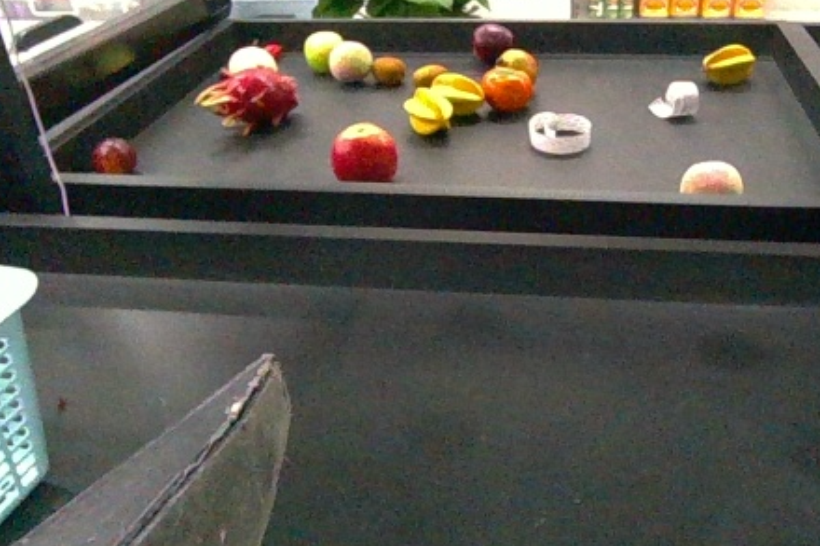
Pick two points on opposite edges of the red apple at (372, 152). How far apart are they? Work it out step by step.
Actual size: about 9.0 cm
Endpoints: (332, 152), (397, 152)
Size in the image = 397 - 332 = 65 px
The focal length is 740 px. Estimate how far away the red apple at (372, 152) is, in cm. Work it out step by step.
Distance from the camera = focal length * actual size / size in the image = 740 * 9.0 / 65 = 102.5 cm
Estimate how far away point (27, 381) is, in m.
0.564
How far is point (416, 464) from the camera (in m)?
0.632
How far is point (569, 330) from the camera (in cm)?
77.2
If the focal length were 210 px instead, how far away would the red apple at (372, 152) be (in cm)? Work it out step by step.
Distance from the camera = focal length * actual size / size in the image = 210 * 9.0 / 65 = 29.1 cm
